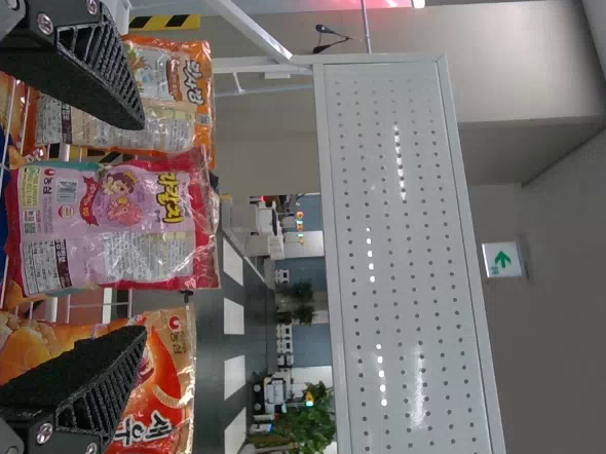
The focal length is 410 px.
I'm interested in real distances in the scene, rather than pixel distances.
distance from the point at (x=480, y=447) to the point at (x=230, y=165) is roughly one hundred eighty-four centimetres
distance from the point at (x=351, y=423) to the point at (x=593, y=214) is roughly two hundred one centimetres
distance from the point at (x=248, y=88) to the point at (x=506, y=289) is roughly one hundred ninety-seven centimetres
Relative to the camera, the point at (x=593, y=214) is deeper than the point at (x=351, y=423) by one hundred forty-six centimetres.
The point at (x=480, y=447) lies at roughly forty-six centimetres from the camera.
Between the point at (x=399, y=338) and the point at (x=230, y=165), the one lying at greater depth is the point at (x=230, y=165).
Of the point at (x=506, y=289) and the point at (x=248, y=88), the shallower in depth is the point at (x=248, y=88).
